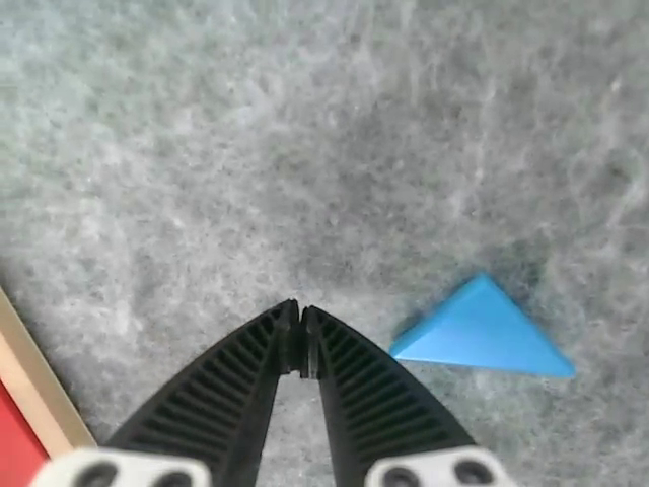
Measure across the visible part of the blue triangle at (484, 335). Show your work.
Actual size ≈ 2.4 cm
Endpoints: (481, 367), (491, 279)
Apparent size = √((491 − 481)² + (367 − 279)²) = 89 px
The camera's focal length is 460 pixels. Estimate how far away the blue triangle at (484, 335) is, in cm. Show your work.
Depth = focal length × actual size / apparent size = 460 × 2.4 / 89 = 12.4 cm
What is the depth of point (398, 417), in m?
0.087
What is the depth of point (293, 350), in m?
0.115
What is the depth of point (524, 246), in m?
0.122
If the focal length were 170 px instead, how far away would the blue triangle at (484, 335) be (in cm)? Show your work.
Depth = focal length × actual size / apparent size = 170 × 2.4 / 89 = 4.6 cm
